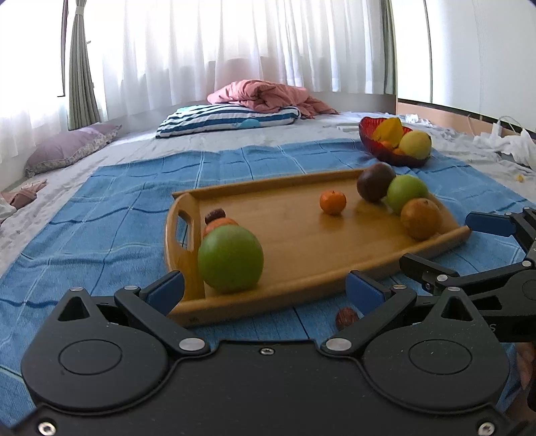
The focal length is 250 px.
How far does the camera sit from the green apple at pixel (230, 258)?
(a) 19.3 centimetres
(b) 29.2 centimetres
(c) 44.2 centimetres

(a)

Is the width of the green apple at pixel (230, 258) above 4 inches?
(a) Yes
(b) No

(b)

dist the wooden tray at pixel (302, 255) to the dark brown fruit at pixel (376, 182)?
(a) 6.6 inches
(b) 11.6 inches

(a)

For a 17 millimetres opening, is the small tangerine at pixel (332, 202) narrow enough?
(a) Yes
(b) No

(b)

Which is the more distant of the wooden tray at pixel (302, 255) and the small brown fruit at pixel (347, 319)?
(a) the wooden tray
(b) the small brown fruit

(a)

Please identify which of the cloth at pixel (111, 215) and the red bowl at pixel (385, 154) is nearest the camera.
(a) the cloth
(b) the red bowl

(a)

